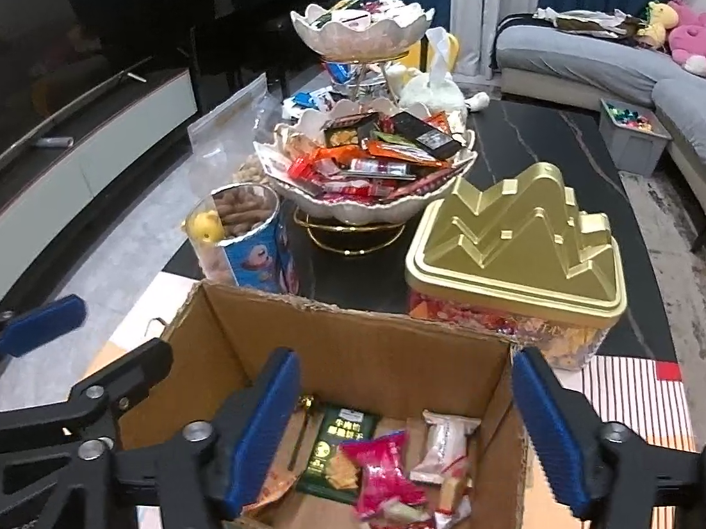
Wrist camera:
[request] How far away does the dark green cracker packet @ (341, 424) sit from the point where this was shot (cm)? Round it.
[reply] approximately 32 cm
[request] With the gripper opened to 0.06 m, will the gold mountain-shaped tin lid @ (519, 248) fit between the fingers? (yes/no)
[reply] no
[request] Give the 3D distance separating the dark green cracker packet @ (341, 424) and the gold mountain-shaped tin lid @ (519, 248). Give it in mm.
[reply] approximately 214 mm
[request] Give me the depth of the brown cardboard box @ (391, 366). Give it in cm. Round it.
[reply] approximately 27 cm
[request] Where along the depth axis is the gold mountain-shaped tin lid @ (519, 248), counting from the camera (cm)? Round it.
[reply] approximately 31 cm
